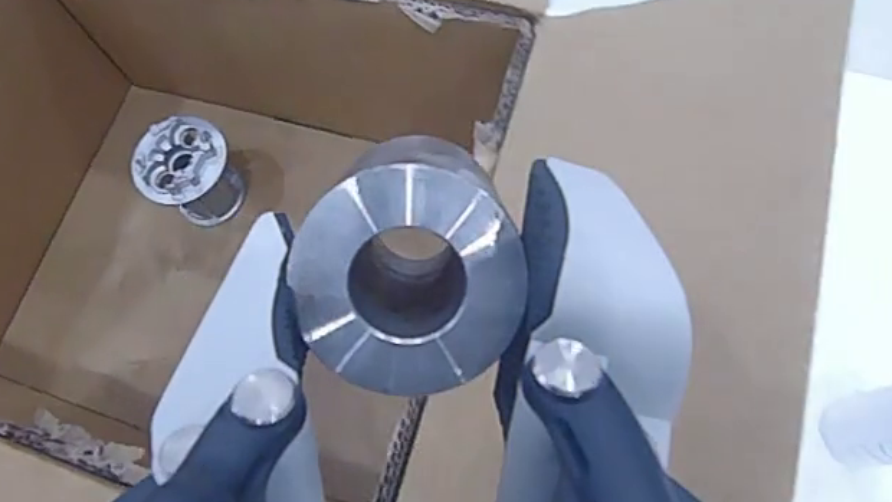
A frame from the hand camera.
Q: Check whether the short metal cylinder seen at column 177, row 164 measures more than 15 cm from side to side. Return a boolean.
A: false
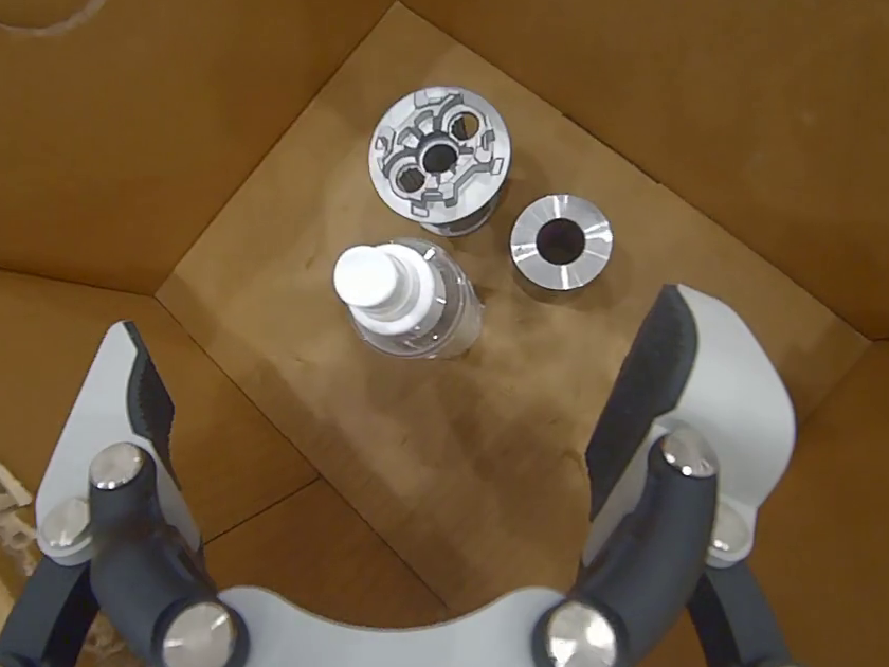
Q: Check whether the round machined disc seen at column 559, row 237 measures more than 2 cm from side to side. Return a boolean.
A: true
